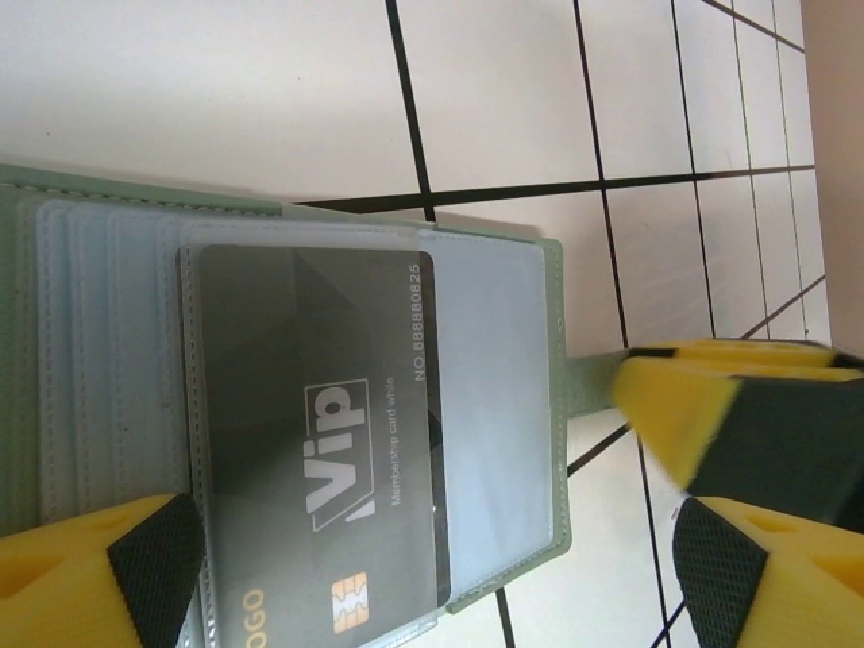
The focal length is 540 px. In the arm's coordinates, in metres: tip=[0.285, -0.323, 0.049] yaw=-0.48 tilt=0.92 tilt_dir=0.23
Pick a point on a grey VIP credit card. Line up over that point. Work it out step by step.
Grey VIP credit card: at (328, 506)
Where the gripper would land: (336, 493)
Offset right in the image ≈ -0.002 m
Offset up in the image ≈ -0.003 m
Image right, in the arm's axes = (cos(yaw), sin(yaw)) = (cos(-0.48), sin(-0.48)) = (0.887, -0.462)
Image up, in the arm's axes = (-sin(yaw), cos(yaw)) = (0.462, 0.887)
Move = offset right × image right + offset up × image up = -0.002 × (0.887, -0.462) + (-0.003) × (0.462, 0.887) = (-0.003, -0.002) m
Goal = tip + move = (0.285, -0.323) + (-0.003, -0.002) = (0.282, -0.325) m
Distance to move = √((-0.003)² + (-0.002)²) = 0.004 m
Already lined up (within 0.02 m)? 0.004 < 0.02, so yes
